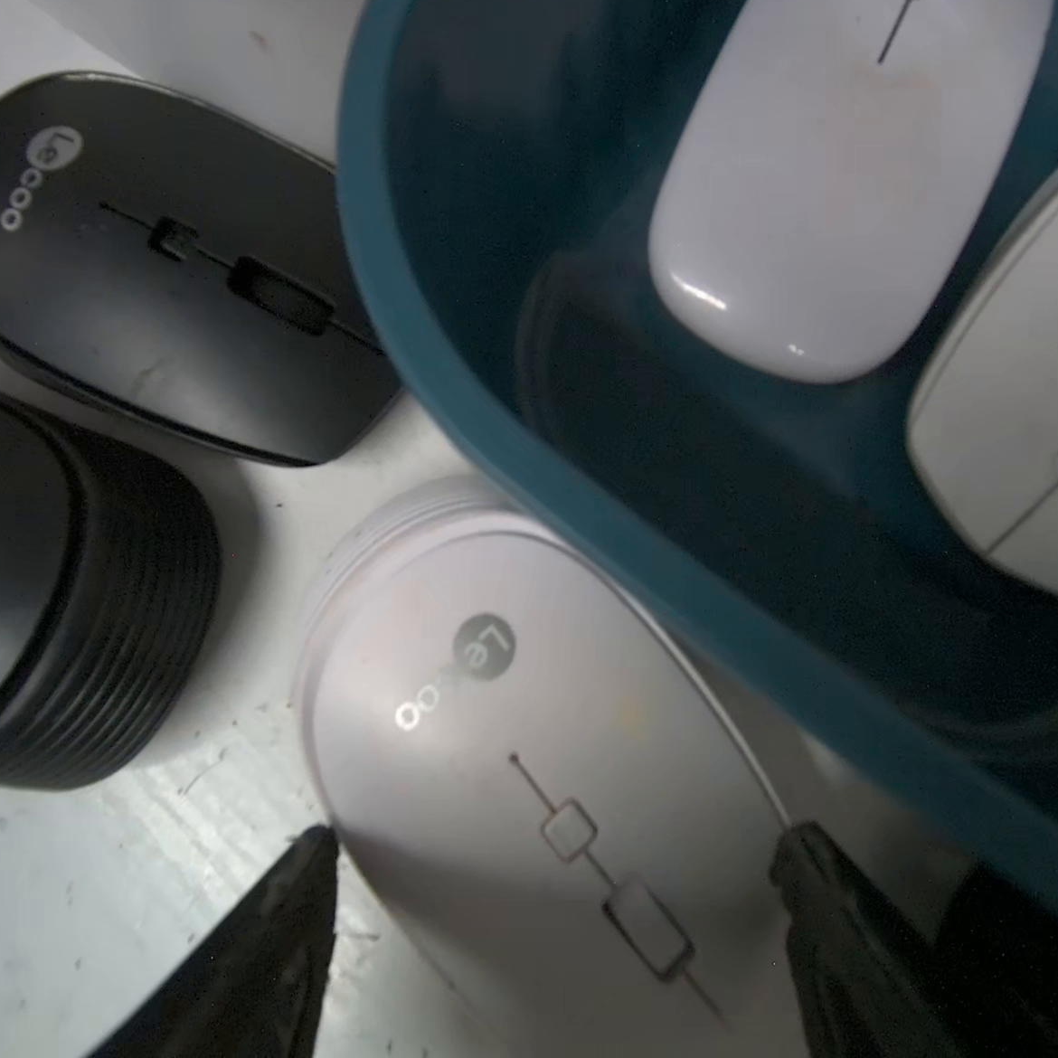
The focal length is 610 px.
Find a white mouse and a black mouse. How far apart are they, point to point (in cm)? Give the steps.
White mouse: at (857, 110), depth ≈ 11.1 cm
Black mouse: at (134, 234), depth ≈ 10.6 cm
Difference across the image ≈ 13.1 cm
Depth difference = 11.1 - 10.6 = 0.5 cm
Total distance = √(difference across the image² + depth difference²) = √(13.1² + 0.5²) = 13.1 cm
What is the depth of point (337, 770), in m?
0.091
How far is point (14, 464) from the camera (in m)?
0.099
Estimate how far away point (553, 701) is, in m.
0.089
